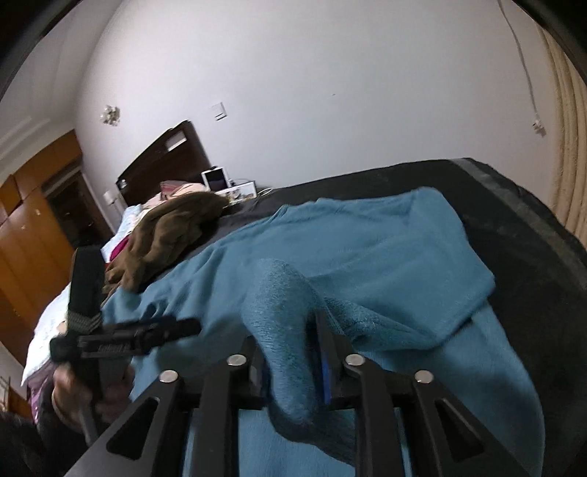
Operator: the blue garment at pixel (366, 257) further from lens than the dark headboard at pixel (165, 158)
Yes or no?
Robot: No
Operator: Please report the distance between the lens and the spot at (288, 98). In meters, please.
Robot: 0.862 m
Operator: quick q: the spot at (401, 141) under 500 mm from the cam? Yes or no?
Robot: No
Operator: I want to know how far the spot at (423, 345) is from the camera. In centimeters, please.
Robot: 15.1 cm
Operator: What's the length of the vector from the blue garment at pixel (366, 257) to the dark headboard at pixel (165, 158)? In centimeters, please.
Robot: 168.3 cm
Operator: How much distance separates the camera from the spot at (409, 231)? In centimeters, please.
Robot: 25.8 cm
